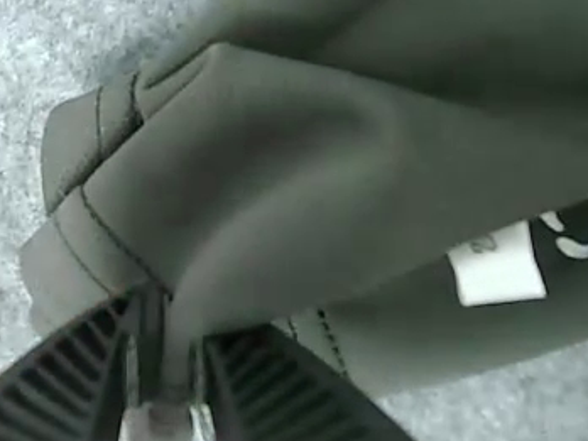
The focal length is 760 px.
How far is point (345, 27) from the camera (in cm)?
14.0
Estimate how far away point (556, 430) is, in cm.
15.9
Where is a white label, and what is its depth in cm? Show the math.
Location: (497, 266)
Endpoints: (455, 279), (534, 259)
Size in the image = √((534 - 455)² + (279 - 259)²) = 81 px
Actual size ≈ 1.4 cm
Depth = focal length × actual size / size in the image = 760 × 1.4 / 81 = 13.1 cm
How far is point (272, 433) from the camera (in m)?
0.096
